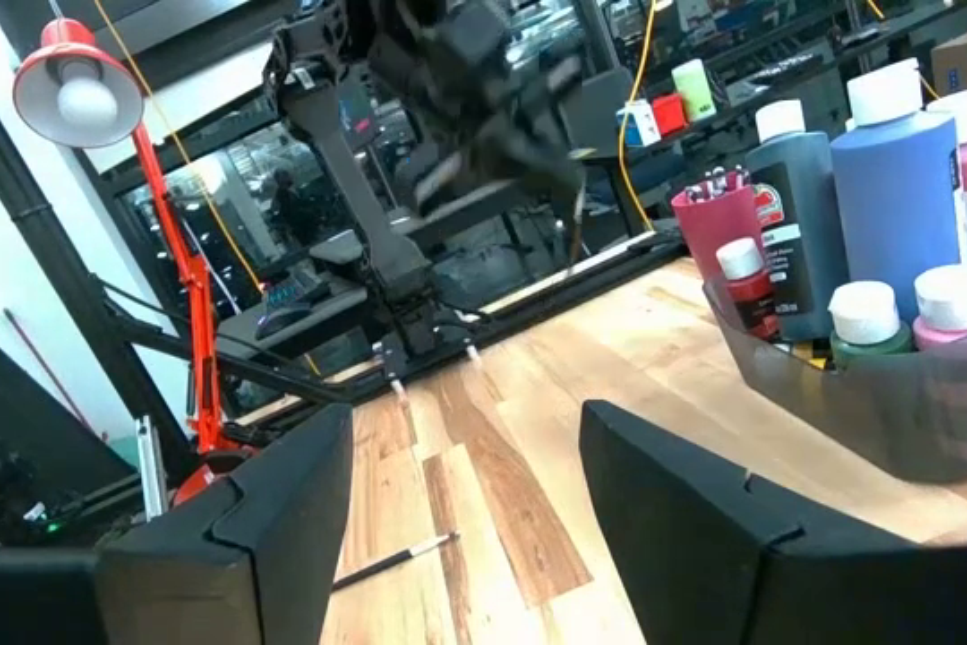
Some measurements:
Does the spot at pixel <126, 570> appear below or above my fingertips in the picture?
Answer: The spot at pixel <126, 570> appears below the fingertips in the picture.
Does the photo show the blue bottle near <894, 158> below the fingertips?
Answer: No.
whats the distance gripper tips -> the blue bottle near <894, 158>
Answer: About 0.296 meters straight-line.
